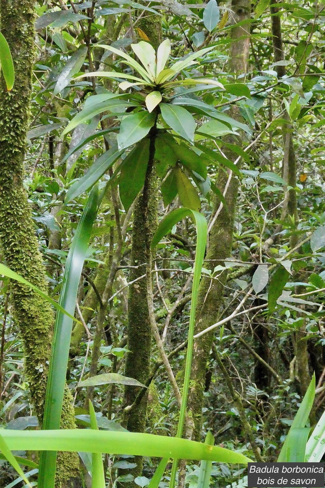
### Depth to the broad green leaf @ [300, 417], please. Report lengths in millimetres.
1589 millimetres.

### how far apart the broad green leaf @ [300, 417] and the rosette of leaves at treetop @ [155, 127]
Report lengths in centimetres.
89.9 centimetres.

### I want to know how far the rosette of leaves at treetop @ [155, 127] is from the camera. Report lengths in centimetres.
167.0 centimetres.

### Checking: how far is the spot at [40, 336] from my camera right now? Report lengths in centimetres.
175.9 centimetres.

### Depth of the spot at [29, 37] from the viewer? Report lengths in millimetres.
1896 millimetres.

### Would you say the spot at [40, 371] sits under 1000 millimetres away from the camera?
No.

